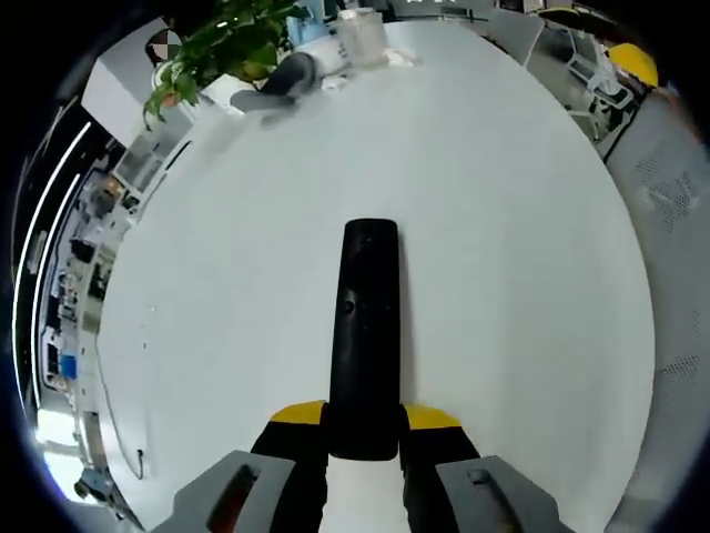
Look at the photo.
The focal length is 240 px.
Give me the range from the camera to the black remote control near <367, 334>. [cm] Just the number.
11.5
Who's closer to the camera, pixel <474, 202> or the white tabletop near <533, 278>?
white tabletop near <533, 278>
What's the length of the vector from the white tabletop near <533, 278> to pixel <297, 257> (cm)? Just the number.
17.7
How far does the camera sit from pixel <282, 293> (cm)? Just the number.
17.6
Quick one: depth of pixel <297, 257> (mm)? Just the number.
183
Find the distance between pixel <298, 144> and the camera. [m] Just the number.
0.243
